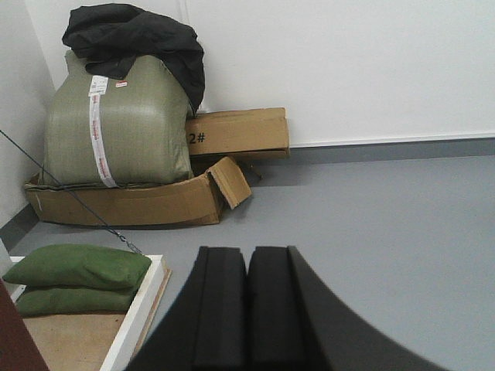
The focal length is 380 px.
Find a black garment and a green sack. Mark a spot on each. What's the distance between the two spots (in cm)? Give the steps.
Black garment: pixel (107, 34), depth ~ 162.6 cm
Green sack: pixel (69, 264), depth ~ 127.3 cm
Offset in the image plane ~ 88.7 cm
Depth offset = 162.6 - 127.3 = 35.3 cm
Straight-line distance = sqrt(offset in the image plane**2 + depth offset**2) = sqrt(88.7**2 + 35.3**2) = 95.5 cm
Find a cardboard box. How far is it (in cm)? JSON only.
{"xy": [253, 134], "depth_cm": 179.5}
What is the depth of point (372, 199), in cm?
176.9
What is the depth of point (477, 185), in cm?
177.1
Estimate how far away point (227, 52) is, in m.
1.907
